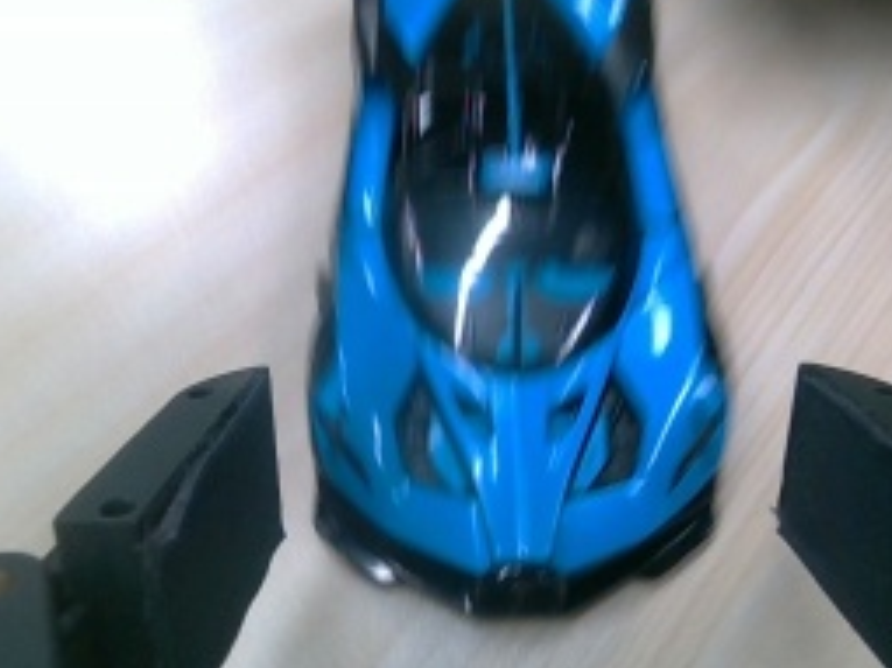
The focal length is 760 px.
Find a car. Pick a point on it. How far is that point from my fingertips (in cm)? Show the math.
Where the fingertips would meet: at (523, 418), depth ≈ 11.4 cm
Car: at (515, 386), depth ≈ 12.1 cm
Forward = object depth - fingertip depth = 12.1 - 11.4 = 0.7 cm
Right of the fingertips ≈ -0.1 cm
Down from the fingertips ≈ -0.5 cm
Total distance = √(forward² + right² + down²) = √(0.7² + (-0.1)² + (-0.5)²) = 0.9 cm
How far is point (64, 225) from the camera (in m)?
0.166
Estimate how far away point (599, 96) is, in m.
0.148
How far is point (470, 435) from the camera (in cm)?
11.8
